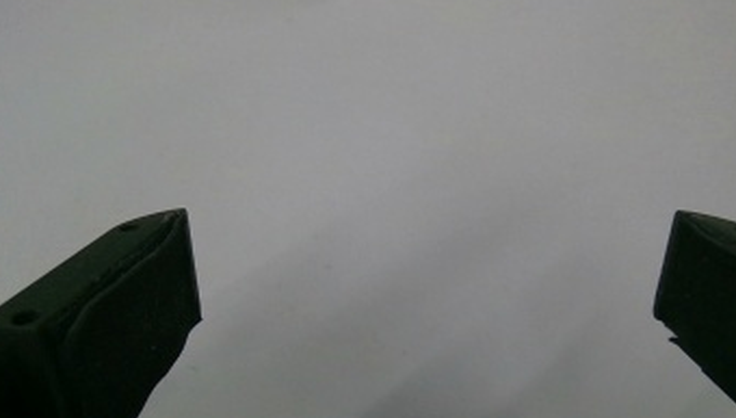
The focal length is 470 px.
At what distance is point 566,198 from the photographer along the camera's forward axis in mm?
159

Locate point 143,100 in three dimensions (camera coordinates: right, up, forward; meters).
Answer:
(-0.096, 0.047, 0.208)

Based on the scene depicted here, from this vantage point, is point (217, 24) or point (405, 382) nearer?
point (405, 382)

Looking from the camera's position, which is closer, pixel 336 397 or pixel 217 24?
pixel 336 397

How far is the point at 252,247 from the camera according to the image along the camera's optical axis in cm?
16.0

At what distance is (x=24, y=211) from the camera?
0.18 meters

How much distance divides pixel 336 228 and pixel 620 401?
0.10 metres

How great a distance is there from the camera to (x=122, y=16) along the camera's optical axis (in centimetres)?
24.9

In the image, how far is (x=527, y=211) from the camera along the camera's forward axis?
0.16 metres

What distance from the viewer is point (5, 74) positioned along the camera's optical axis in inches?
8.99

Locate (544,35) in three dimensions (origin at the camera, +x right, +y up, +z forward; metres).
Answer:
(0.080, 0.078, 0.209)

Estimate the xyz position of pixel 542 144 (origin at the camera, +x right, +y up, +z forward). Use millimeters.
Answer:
(66, 24, 174)

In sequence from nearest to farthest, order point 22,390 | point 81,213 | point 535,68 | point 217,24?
point 22,390 → point 81,213 → point 535,68 → point 217,24

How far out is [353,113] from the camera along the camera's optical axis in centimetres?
19.2

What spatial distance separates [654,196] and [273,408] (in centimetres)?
14.1

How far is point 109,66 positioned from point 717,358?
0.25 metres

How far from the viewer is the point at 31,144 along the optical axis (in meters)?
0.20

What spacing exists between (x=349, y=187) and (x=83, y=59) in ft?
0.51

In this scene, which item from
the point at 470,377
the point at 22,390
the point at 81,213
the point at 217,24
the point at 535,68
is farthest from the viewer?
the point at 217,24

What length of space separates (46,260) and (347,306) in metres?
0.11

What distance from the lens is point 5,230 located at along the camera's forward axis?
0.572 ft

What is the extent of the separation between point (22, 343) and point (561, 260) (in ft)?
0.45
